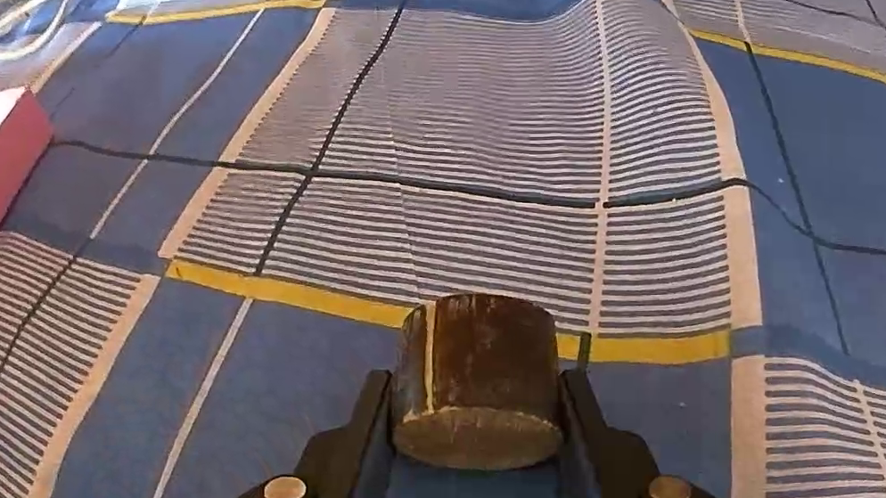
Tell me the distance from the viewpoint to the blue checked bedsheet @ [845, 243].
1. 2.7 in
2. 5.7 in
2
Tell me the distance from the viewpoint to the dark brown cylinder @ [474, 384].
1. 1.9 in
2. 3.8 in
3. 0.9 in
2
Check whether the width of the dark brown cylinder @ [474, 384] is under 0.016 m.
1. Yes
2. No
2
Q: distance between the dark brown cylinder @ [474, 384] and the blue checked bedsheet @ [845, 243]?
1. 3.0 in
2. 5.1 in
2
